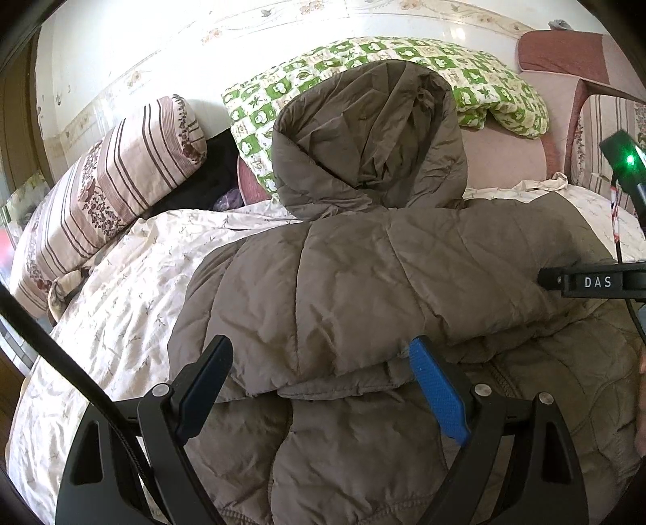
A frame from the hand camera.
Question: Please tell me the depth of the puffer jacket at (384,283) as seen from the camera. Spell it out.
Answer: fifteen centimetres

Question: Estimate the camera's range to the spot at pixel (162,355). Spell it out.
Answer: twenty-two centimetres

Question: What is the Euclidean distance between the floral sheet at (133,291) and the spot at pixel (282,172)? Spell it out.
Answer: thirty-one centimetres

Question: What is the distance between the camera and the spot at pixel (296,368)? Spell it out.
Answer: thirteen centimetres

